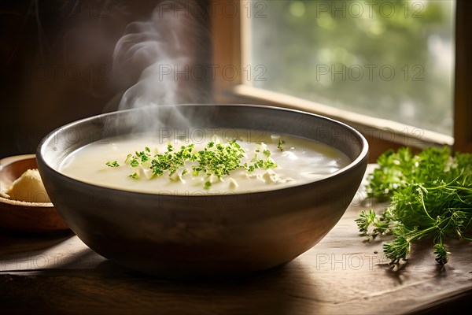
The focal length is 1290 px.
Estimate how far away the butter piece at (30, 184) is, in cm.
79.7
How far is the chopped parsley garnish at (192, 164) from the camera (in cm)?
75.4
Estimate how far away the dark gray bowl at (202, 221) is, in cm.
68.1
